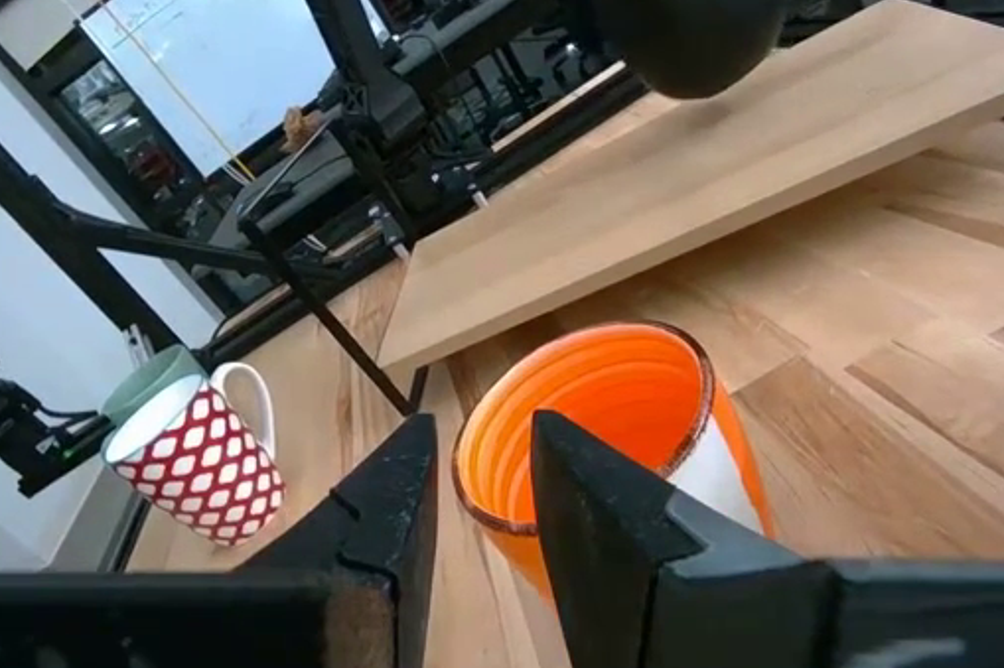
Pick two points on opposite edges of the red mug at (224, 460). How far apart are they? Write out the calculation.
True size: about 11.7 cm
Edges: (158, 394), (275, 511)
Size in pixels = sqrt((275 - 158)^2 + (511 - 394)^2) = 165 px
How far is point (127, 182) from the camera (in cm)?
322.1
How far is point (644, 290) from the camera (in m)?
0.417
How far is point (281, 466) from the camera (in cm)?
51.2
